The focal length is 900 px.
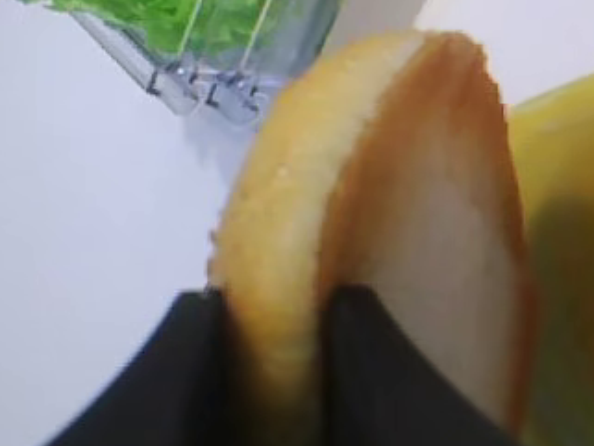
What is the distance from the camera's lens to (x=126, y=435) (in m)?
0.081

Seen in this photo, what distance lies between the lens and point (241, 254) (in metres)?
0.113

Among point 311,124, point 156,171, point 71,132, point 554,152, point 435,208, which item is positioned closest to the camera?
point 311,124

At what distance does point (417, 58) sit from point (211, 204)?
0.244 metres

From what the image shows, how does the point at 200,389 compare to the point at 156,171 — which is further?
the point at 156,171

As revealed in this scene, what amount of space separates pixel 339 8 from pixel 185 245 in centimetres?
13.5

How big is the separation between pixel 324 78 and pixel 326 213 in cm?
2.2

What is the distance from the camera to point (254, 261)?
0.111 metres

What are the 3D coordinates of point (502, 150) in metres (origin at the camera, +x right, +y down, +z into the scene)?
(0.035, -0.012, 0.157)

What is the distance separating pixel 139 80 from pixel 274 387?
0.636 feet

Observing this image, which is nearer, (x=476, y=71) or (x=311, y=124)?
(x=311, y=124)

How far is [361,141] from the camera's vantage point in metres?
0.117

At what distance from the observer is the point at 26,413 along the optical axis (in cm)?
47.4

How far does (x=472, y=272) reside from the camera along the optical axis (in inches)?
5.87

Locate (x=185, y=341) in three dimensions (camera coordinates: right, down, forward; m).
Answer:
(-0.012, 0.013, 0.101)

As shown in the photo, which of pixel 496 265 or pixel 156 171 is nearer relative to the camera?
pixel 496 265

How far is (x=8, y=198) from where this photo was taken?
0.513 meters

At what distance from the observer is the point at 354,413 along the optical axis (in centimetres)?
9.2

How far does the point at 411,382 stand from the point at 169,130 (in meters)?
0.314

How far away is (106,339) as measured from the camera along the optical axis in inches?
16.55

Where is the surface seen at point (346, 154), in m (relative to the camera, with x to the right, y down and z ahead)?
(0.006, -0.009, 0.115)

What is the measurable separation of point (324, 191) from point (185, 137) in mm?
277

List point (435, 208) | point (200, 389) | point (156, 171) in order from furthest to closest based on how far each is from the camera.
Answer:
point (156, 171)
point (435, 208)
point (200, 389)
